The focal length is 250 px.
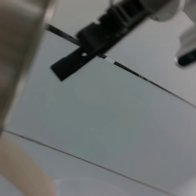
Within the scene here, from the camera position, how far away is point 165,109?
2.791 ft

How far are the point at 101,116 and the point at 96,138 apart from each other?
74 millimetres

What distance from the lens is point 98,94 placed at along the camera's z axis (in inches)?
28.58

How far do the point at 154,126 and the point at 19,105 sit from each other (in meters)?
0.419

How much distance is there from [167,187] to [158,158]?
78 millimetres

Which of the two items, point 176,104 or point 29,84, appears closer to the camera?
point 29,84

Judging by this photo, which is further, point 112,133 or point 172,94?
point 172,94

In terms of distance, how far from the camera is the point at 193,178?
2.362 ft

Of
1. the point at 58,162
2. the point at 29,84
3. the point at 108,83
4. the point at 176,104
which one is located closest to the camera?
the point at 58,162

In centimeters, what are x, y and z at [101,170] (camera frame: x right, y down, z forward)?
(0.7, 16.9, 57.5)

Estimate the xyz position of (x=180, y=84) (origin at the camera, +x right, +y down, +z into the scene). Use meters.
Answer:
(0.295, -0.047, 0.897)

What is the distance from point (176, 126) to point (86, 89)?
1.099ft

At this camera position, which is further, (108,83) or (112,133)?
(108,83)

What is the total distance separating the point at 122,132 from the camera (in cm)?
68.5

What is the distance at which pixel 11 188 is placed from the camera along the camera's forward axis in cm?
44.9

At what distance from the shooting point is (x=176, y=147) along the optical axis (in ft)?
2.502

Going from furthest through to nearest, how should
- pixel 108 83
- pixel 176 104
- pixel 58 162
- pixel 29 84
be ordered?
pixel 176 104, pixel 108 83, pixel 29 84, pixel 58 162

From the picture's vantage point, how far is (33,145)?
52.0 centimetres

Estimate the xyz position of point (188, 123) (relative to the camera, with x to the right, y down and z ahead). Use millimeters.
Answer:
(309, 88, 862)

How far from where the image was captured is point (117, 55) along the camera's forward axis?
0.851 metres

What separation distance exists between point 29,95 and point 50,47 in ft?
0.676

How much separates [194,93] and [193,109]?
0.058 meters

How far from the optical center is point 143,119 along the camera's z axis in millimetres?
765
